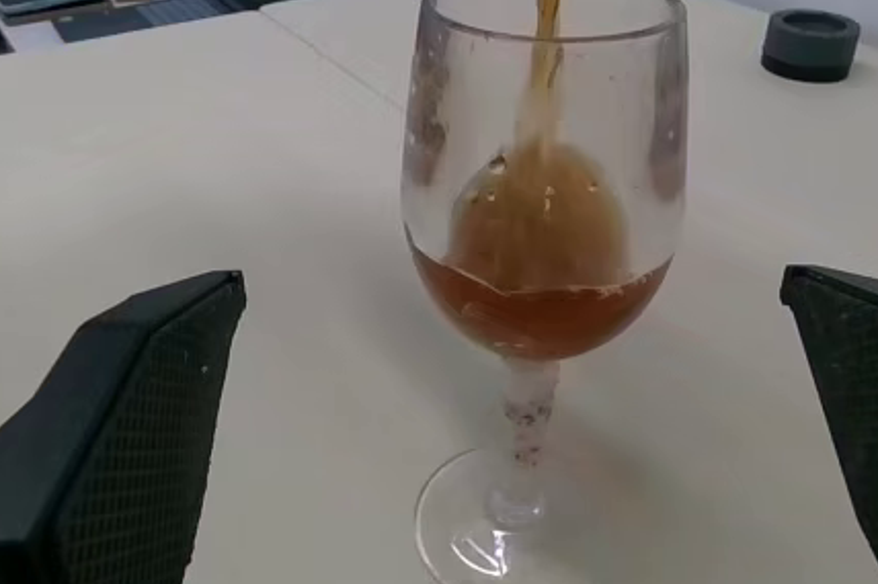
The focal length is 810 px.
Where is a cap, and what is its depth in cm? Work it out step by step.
Position in the image: (807, 44)
Opposite edges: (766, 35), (853, 57)
Size in the image = √((853 − 766)² + (57 − 35)²) = 90 px
Physical size ≈ 6.3 cm
Distance from the camera = focal length × physical size / size in the image = 810 × 6.3 / 90 = 56.7 cm
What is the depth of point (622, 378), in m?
0.324
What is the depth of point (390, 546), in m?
0.259
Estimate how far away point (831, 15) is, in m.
0.621
